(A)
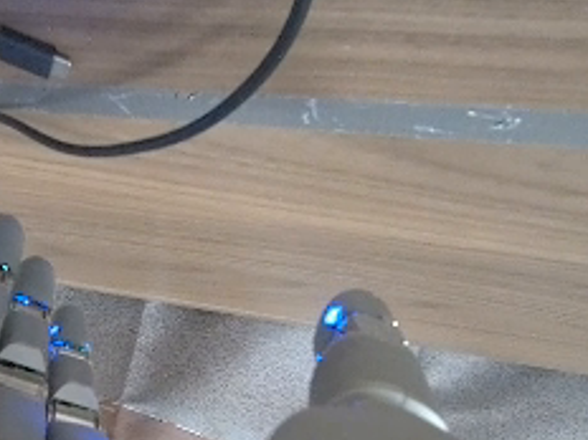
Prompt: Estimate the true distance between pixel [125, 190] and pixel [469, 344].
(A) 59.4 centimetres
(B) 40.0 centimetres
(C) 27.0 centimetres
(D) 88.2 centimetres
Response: C

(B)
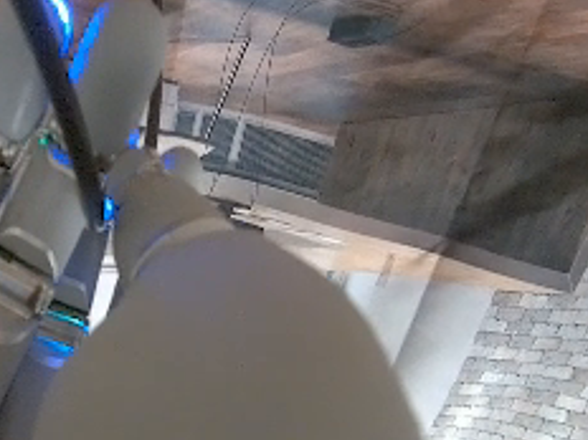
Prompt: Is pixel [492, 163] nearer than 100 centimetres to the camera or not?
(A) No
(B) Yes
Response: B

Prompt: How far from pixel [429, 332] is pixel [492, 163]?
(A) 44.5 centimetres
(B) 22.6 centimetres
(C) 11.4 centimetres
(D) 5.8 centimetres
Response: C

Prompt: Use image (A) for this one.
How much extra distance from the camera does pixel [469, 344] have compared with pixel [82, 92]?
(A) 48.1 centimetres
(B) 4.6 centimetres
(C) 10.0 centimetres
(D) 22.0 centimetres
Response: D

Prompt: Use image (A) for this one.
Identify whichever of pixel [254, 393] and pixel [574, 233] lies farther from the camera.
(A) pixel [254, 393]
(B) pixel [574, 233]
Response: A

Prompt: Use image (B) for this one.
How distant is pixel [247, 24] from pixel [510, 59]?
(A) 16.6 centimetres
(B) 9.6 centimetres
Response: A

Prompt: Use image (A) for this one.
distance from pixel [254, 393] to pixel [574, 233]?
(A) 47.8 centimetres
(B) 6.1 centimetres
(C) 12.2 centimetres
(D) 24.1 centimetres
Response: D

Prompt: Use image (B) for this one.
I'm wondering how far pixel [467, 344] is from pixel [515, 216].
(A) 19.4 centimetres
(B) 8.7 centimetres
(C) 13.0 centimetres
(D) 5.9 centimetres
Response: B

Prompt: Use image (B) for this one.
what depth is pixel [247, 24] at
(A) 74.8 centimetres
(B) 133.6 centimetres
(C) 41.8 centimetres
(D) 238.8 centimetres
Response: C

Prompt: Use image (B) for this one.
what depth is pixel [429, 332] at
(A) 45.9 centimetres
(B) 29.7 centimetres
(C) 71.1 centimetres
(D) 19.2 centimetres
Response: A

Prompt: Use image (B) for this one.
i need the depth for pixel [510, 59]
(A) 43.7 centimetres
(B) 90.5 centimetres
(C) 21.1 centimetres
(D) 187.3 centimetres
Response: A

